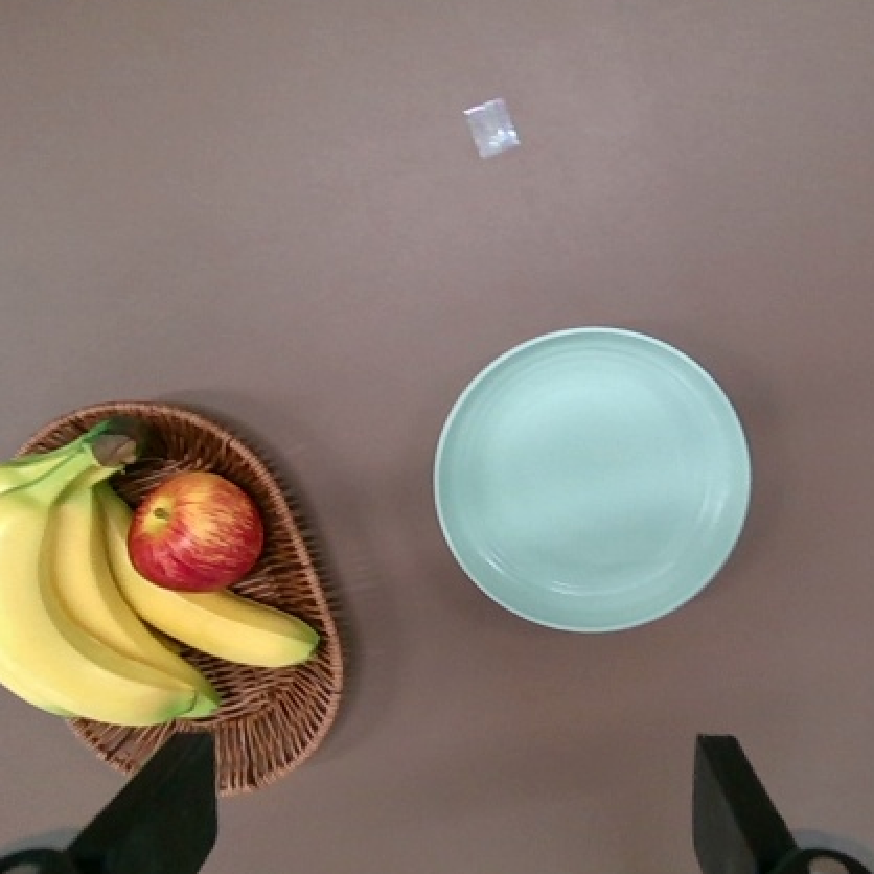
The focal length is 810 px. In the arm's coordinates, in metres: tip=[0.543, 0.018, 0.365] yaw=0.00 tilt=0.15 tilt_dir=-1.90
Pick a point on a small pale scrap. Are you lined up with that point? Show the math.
Small pale scrap: at (490, 122)
Going straight down, the gripper lands at: (520, 409)
Offset right in the picture ≈ -0.017 m
Offset up in the picture ≈ 0.176 m
Picture right, in the arm's axes = (cos(yaw), sin(yaw)) = (cos(0.00), sin(0.00)) = (1.000, 0.000)
Picture up, in the arm's axes = (-sin(yaw), cos(yaw)) = (0.000, 1.000)
Move = offset right × picture right + offset up × picture up = -0.017 × (1.000, 0.000) + 0.176 × (0.000, 1.000) = (-0.017, 0.176) m
New position = tip + move = (0.543, 0.018) + (-0.017, 0.176) = (0.526, 0.194) m
Distance to move = √((-0.017)² + 0.176²) = 0.177 m
Lined up (within 0.02 m)? 0.177 ≥ 0.02, so no
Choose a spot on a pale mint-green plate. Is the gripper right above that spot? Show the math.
Pale mint-green plate: at (592, 477)
Going straight down, the gripper lands at: (520, 409)
Offset right in the picture ≈ 0.046 m
Offset up in the picture ≈ -0.046 m
Picture right, in the arm's axes = (cos(yaw), sin(yaw)) = (cos(0.00), sin(0.00)) = (1.000, 0.000)
Picture up, in the arm's axes = (-sin(yaw), cos(yaw)) = (0.000, 1.000)
Move = offset right × picture right + offset up × picture up = 0.046 × (1.000, 0.000) + (-0.046) × (0.000, 1.000) = (0.046, -0.046) m
New position = tip + move = (0.543, 0.018) + (0.046, -0.046) = (0.589, -0.028) m
Distance to move = √(0.046² + (-0.046)²) = 0.065 m
Lined up (within 0.02 m)? 0.065 ≥ 0.02, so no
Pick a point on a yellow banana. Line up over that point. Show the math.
Yellow banana: at (220, 624)
Going straight down, the gripper lands at: (520, 409)
Offset right in the picture ≈ -0.190 m
Offset up in the picture ≈ -0.127 m
Picture right, in the arm's axes = (cos(yaw), sin(yaw)) = (cos(0.00), sin(0.00)) = (1.000, 0.000)
Picture up, in the arm's axes = (-sin(yaw), cos(yaw)) = (0.000, 1.000)
Move = offset right × picture right + offset up × picture up = -0.190 × (1.000, 0.000) + (-0.127) × (0.000, 1.000) = (-0.190, -0.127) m
New position = tip + move = (0.543, 0.018) + (-0.190, -0.127) = (0.353, -0.109) m
Distance to move = √((-0.190)² + (-0.127)²) = 0.229 m
Already lined up (within 0.02 m)? 0.229 ≥ 0.02, so no
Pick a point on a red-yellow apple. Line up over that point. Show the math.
Red-yellow apple: at (197, 532)
Going straight down, the gripper lands at: (520, 409)
Offset right in the picture ≈ -0.189 m
Offset up in the picture ≈ -0.058 m
Picture right, in the arm's axes = (cos(yaw), sin(yaw)) = (cos(0.00), sin(0.00)) = (1.000, 0.000)
Picture up, in the arm's axes = (-sin(yaw), cos(yaw)) = (0.000, 1.000)
Move = offset right × picture right + offset up × picture up = -0.189 × (1.000, 0.000) + (-0.058) × (0.000, 1.000) = (-0.189, -0.058) m
New position = tip + move = (0.543, 0.018) + (-0.189, -0.058) = (0.354, -0.040) m
Distance to move = √((-0.189)² + (-0.058)²) = 0.198 m
Already lined up (within 0.02 m)? 0.198 ≥ 0.02, so no
